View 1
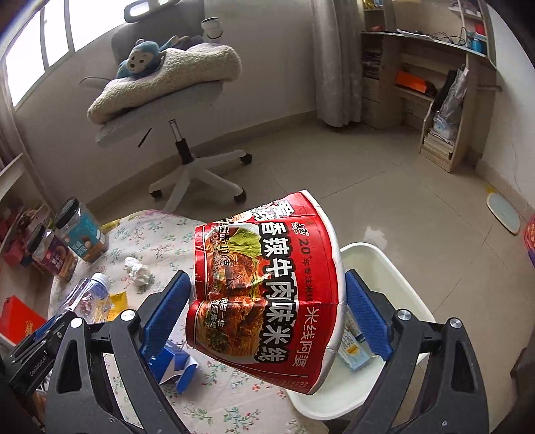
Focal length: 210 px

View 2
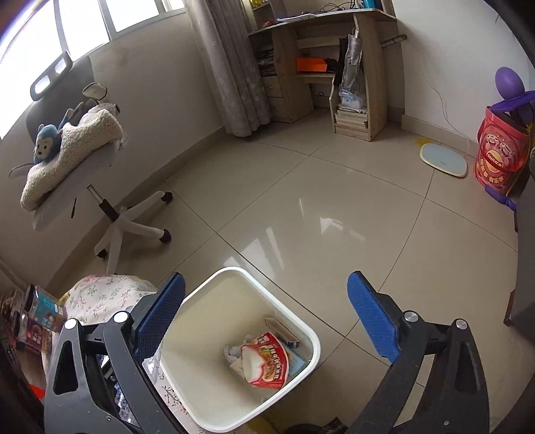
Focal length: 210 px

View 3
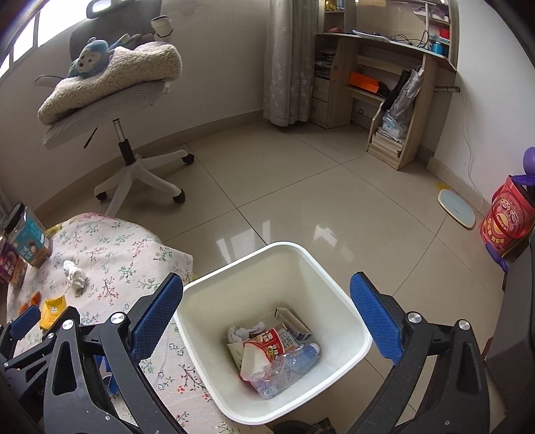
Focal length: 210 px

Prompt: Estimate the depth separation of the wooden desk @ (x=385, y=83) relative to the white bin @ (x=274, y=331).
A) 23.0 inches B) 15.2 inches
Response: A)

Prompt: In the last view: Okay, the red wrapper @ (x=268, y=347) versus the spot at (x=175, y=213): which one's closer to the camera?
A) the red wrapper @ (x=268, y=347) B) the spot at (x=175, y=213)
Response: A)

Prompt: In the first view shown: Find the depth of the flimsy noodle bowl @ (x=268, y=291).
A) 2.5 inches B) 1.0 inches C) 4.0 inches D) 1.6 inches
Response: C)

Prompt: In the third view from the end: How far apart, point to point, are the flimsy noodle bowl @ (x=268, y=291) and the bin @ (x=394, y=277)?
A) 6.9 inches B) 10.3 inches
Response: B)

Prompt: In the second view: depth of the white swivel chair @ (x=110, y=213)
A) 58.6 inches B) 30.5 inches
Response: B)

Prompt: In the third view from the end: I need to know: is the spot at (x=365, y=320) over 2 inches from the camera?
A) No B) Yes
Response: B)

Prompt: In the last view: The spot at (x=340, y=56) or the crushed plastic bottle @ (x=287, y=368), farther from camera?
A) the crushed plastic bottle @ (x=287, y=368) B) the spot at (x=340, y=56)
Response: B)

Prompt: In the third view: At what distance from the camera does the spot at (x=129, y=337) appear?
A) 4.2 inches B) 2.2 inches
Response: B)

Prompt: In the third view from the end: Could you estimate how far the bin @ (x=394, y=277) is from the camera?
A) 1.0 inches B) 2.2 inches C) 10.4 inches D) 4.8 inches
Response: C)

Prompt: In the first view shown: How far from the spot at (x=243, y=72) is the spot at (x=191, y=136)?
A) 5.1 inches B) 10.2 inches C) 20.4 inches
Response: C)

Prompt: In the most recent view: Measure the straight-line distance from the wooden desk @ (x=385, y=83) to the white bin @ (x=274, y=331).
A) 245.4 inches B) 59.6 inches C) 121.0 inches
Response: B)

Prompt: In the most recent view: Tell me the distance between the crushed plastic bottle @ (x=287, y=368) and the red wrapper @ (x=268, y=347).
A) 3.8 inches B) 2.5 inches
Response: B)

